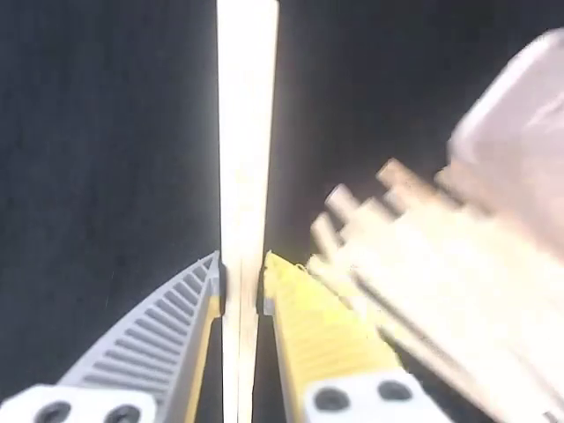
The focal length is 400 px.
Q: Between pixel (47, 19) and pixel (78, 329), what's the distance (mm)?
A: 139 mm
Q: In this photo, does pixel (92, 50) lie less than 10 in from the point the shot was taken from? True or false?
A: true
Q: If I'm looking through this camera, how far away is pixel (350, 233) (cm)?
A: 20.3 cm
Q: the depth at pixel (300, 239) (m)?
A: 0.201 m
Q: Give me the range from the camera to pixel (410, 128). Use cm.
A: 19.9 cm
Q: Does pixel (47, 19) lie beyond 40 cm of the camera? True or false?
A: false
